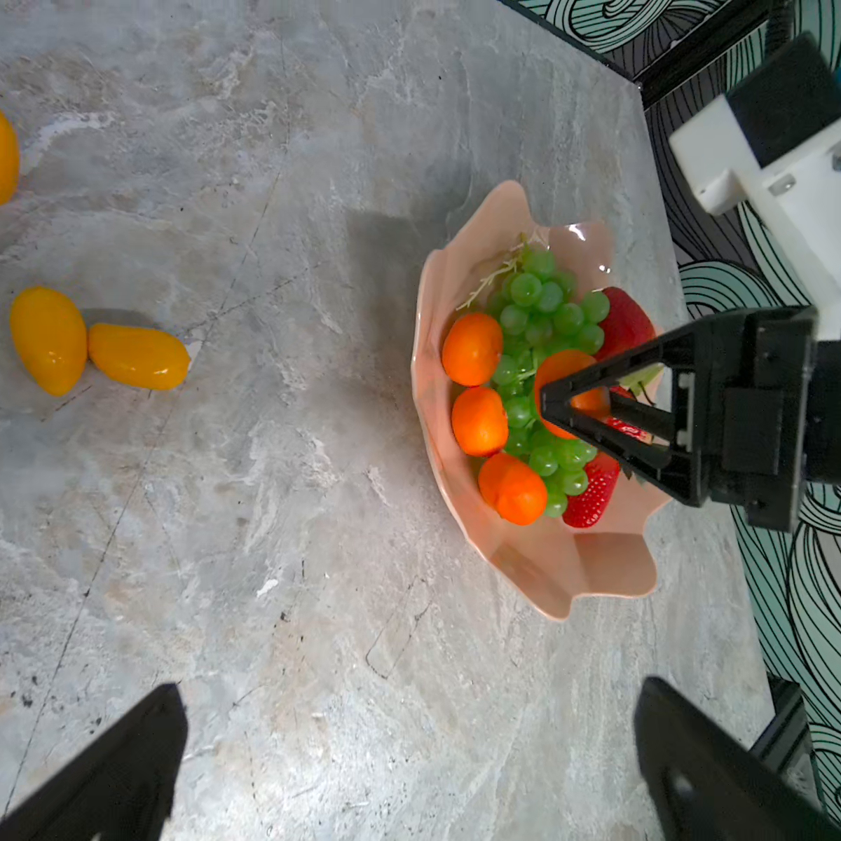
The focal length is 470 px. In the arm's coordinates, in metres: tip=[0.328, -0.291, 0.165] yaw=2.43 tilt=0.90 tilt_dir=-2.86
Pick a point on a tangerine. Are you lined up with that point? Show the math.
Tangerine: pixel (472, 348)
Spot straight below the gripper: (223, 618)
Offset right in the image ≈ 0.116 m
Offset up in the image ≈ 0.137 m
Image right, in the arm's axes = (cos(yaw), sin(yaw)) = (cos(2.43), sin(2.43)) = (-0.757, 0.653)
Image up, in the arm's axes = (-sin(yaw), cos(yaw)) = (-0.653, -0.757)
Move = offset right × image right + offset up × image up = 0.116 × (-0.757, 0.653) + 0.137 × (-0.653, -0.757) = (-0.177, -0.028) m
Goal = tip + move = (0.328, -0.291) + (-0.177, -0.028) = (0.151, -0.319) m
Distance to move = √((-0.177)² + (-0.028)²) = 0.179 m
Lined up (within 0.02 m)? 0.179 ≥ 0.02, so no
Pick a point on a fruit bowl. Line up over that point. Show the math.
Fruit bowl: pixel (560, 562)
Spot straight below the gripper: (223, 618)
Offset right in the image ≈ 0.185 m
Offset up in the image ≈ 0.022 m
Image right, in the arm's axes = (cos(yaw), sin(yaw)) = (cos(2.43), sin(2.43)) = (-0.757, 0.653)
Image up, in the arm's axes = (-sin(yaw), cos(yaw)) = (-0.653, -0.757)
Move = offset right × image right + offset up × image up = 0.185 × (-0.757, 0.653) + 0.022 × (-0.653, -0.757) = (-0.154, 0.104) m
Goal = tip + move = (0.328, -0.291) + (-0.154, 0.104) = (0.174, -0.187) m
Distance to move = √((-0.154)² + 0.104²) = 0.186 m
Lined up before the move (within 0.02 m)? 0.186 ≥ 0.02, so no
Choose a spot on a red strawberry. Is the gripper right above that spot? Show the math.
Red strawberry: pixel (584, 512)
Spot straight below the gripper: (223, 618)
Offset right in the image ≈ 0.212 m
Offset up in the image ≈ 0.052 m
Image right, in the arm's axes = (cos(yaw), sin(yaw)) = (cos(2.43), sin(2.43)) = (-0.757, 0.653)
Image up, in the arm's axes = (-sin(yaw), cos(yaw)) = (-0.653, -0.757)
Move = offset right × image right + offset up × image up = 0.212 × (-0.757, 0.653) + 0.052 × (-0.653, -0.757) = (-0.194, 0.099) m
Goal = tip + move = (0.328, -0.291) + (-0.194, 0.099) = (0.134, -0.192) m
Distance to move = √((-0.194)² + 0.099²) = 0.218 m
Lined up (within 0.02 m)? 0.218 ≥ 0.02, so no
